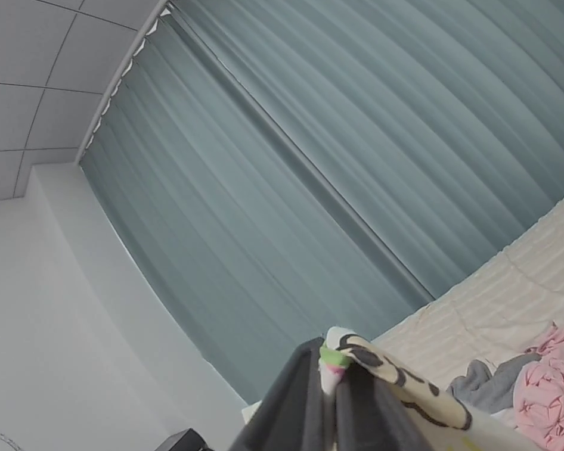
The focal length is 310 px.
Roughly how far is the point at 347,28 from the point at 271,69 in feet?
1.565

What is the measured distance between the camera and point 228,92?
1.737 metres

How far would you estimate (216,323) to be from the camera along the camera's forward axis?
2175 mm

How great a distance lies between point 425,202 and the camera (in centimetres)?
138.0

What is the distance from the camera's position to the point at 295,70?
152.1cm

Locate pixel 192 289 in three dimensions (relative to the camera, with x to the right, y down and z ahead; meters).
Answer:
(-0.645, 0.467, 2.208)

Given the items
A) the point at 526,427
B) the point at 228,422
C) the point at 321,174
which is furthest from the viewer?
the point at 228,422

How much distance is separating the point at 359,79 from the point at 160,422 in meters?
2.661

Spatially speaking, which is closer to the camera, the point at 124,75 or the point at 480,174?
the point at 480,174

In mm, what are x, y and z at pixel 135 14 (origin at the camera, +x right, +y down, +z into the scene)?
(-1085, -1436, 1779)

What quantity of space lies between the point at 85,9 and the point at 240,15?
1.026 metres

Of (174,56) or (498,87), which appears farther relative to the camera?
(174,56)

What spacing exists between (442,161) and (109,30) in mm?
2288

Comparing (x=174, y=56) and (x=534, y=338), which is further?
(x=174, y=56)

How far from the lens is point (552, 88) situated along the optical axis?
985 millimetres

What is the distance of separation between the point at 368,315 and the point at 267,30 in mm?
1700

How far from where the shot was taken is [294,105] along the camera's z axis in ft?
5.145

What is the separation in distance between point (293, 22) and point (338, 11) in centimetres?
26.4

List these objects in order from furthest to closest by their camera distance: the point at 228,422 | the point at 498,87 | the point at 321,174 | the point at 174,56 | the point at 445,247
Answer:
the point at 228,422, the point at 174,56, the point at 321,174, the point at 445,247, the point at 498,87

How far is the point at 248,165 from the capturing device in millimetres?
1775

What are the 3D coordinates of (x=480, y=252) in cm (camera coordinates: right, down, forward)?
(94.6, 15.3, 130.6)

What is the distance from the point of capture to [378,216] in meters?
1.502

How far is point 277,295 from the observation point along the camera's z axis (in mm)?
1887
